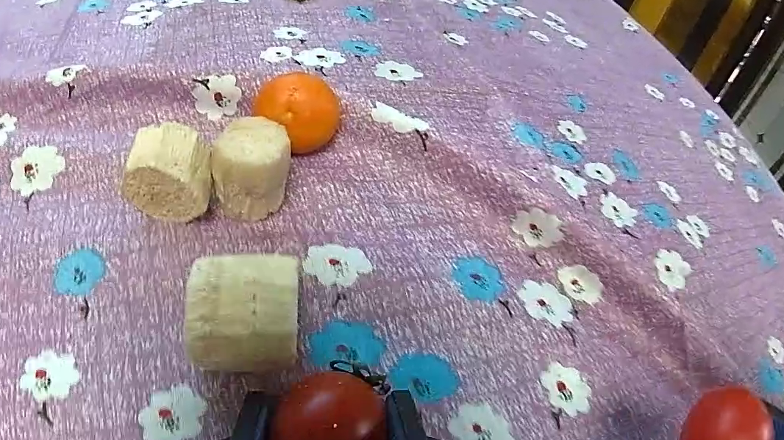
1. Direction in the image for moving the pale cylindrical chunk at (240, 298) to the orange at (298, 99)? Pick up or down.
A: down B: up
B
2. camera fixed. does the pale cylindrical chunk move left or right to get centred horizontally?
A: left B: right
B
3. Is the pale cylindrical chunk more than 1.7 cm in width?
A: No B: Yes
B
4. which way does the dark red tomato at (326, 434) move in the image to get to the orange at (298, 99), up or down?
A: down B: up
B
